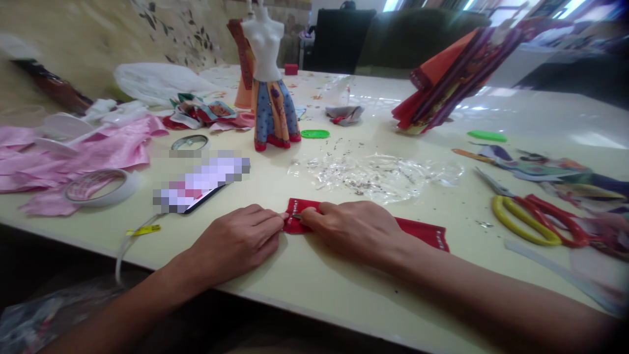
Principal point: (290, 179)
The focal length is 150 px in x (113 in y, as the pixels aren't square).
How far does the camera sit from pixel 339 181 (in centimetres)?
29.8

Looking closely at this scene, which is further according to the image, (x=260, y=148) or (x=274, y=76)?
(x=260, y=148)

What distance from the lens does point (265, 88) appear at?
0.845ft

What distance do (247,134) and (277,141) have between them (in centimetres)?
11.1

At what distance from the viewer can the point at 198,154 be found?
1.205 feet

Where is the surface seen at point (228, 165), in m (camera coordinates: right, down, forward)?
(-0.121, -0.037, 0.298)

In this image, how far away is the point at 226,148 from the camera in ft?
1.228

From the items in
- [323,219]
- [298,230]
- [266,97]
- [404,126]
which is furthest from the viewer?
[404,126]

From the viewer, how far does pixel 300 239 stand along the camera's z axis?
0.747 feet

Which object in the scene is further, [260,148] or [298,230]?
[260,148]

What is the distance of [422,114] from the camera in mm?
377

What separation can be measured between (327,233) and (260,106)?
291 millimetres

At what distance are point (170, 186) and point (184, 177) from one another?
3.0 cm

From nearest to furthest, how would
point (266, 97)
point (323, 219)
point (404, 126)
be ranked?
point (323, 219) → point (266, 97) → point (404, 126)

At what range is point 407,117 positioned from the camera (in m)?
0.398

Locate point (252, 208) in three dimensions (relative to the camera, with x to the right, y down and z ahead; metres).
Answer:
(-0.050, 0.049, 0.204)

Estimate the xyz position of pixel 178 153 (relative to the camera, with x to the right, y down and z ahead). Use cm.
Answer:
(-25.5, -8.1, 34.6)

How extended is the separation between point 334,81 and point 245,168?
2.608 ft

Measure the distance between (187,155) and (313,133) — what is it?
1.063ft

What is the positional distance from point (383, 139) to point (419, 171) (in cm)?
15.3

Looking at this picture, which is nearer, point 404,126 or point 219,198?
point 219,198

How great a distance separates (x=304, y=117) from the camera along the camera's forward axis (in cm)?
48.4

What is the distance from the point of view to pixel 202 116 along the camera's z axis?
16.44 inches
